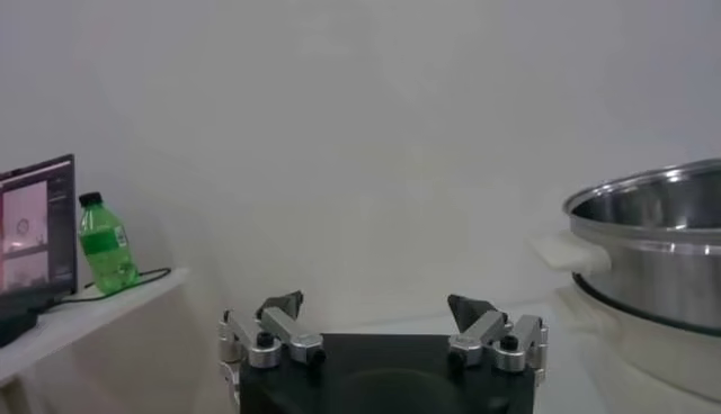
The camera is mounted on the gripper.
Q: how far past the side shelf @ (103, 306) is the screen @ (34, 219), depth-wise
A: ~15.0 cm
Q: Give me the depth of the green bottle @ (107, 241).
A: ~59.1 cm
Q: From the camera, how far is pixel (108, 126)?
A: ~79.9 cm
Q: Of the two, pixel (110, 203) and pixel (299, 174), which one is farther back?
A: pixel (110, 203)
